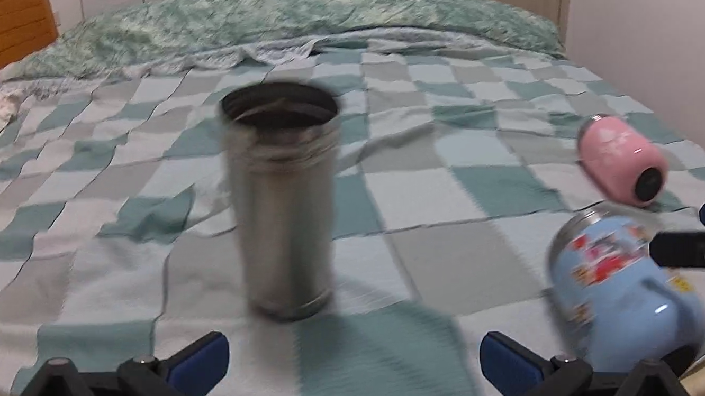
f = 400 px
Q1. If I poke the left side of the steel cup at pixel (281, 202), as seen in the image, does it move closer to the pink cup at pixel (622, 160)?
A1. yes

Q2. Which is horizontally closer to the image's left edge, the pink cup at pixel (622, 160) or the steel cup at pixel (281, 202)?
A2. the steel cup

